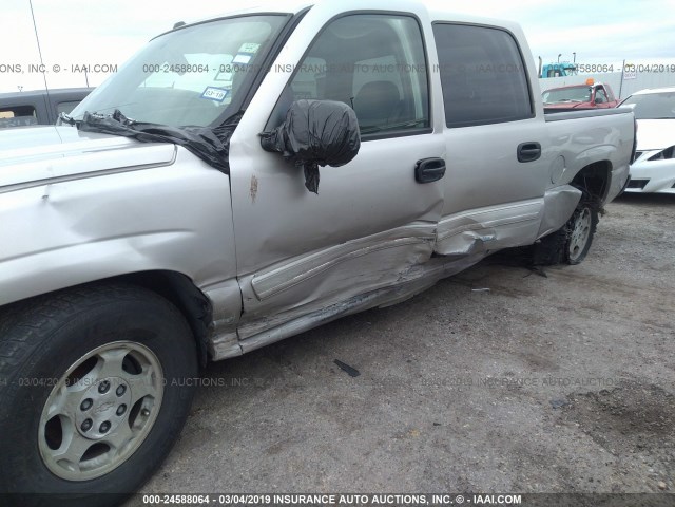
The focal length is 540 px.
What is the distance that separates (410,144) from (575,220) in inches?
98.0

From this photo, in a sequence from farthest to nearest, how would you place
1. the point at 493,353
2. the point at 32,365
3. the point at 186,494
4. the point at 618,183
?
the point at 618,183 > the point at 493,353 > the point at 186,494 > the point at 32,365

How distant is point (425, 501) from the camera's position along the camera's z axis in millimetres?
2168

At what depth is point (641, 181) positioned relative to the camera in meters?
7.56

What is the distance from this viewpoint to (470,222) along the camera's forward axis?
350 centimetres

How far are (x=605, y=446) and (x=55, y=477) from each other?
231cm

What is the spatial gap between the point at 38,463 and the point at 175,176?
43.5 inches

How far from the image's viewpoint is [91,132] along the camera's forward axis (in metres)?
2.56

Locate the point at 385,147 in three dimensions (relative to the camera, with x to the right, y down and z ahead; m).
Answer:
(0.25, -0.55, 2.80)

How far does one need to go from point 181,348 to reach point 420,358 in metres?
1.59

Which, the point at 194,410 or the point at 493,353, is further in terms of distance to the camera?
the point at 493,353

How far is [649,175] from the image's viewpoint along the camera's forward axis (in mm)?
7465

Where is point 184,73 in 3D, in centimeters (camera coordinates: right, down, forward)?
(-77, -90, 269)

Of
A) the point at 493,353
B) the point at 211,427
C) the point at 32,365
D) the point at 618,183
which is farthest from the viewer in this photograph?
the point at 618,183

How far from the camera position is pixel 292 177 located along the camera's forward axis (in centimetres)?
240

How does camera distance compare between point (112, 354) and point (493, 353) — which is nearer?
point (112, 354)

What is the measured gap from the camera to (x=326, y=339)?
3.48m

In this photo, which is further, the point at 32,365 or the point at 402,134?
the point at 402,134

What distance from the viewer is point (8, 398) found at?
1708mm

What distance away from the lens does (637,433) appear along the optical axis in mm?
2578

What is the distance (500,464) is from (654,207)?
6.55 meters

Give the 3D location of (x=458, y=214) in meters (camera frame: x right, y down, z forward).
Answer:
(0.76, -0.24, 3.38)

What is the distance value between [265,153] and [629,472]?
6.86ft
